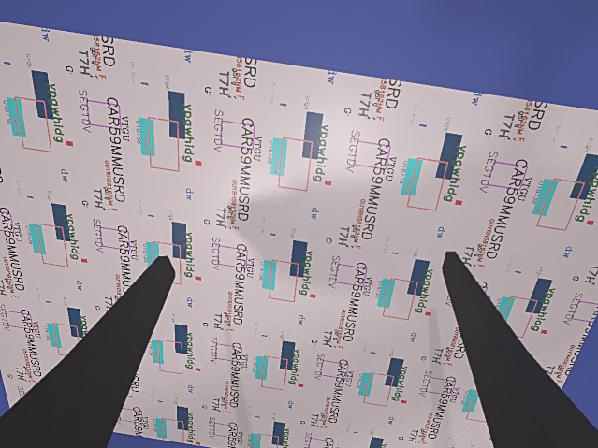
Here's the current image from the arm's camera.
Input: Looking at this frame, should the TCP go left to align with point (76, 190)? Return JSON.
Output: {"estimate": true}
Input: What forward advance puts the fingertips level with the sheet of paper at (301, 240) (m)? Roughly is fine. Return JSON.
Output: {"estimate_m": 0.03}
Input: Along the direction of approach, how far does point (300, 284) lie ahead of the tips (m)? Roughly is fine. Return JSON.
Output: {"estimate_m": 0.02}
